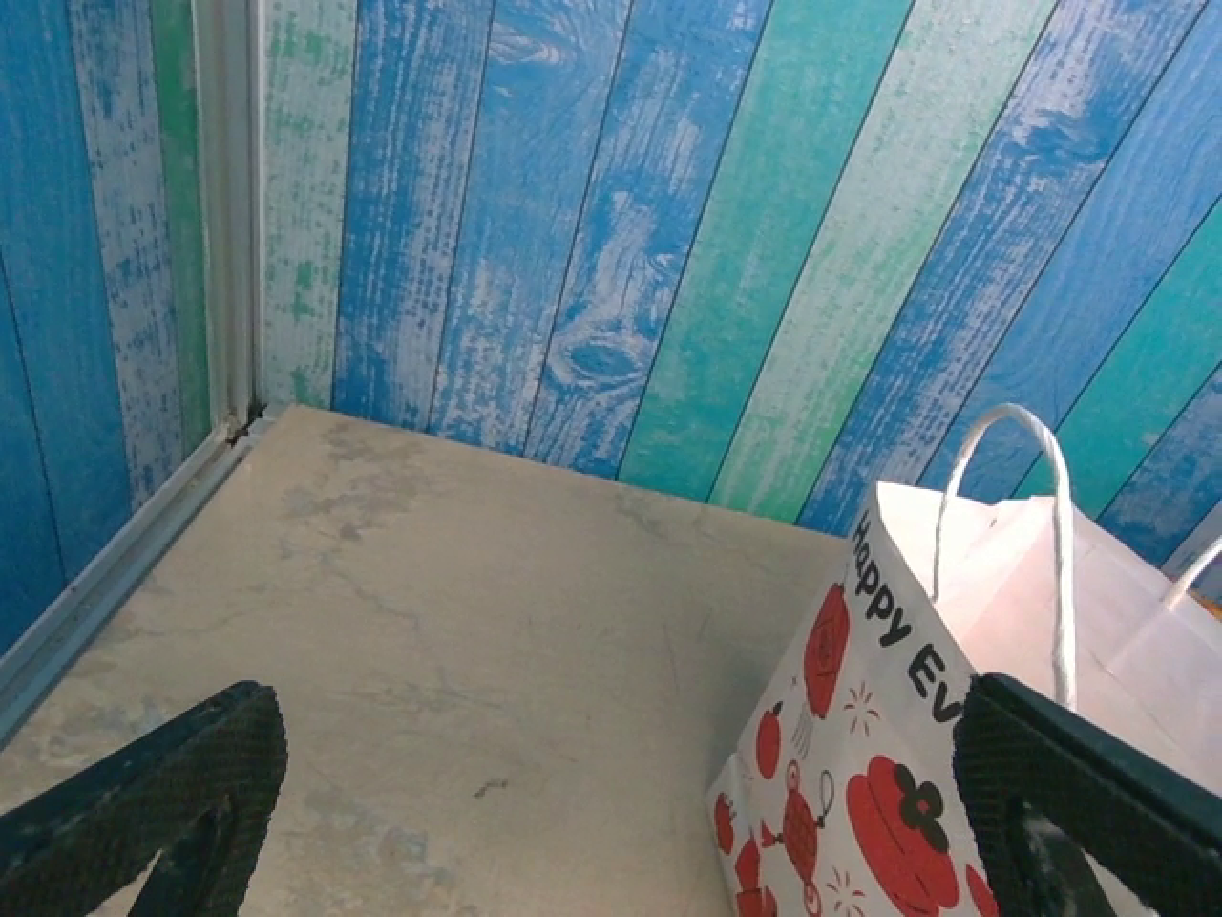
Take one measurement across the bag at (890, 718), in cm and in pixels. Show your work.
Real span ≈ 27.4 cm
Endpoints: (712, 817), (1158, 571)
Apparent span = √((1158 - 712)² + (817 - 571)²) = 509 px
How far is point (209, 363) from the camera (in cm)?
65.9
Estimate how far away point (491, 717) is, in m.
0.48
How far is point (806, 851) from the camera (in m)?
0.32
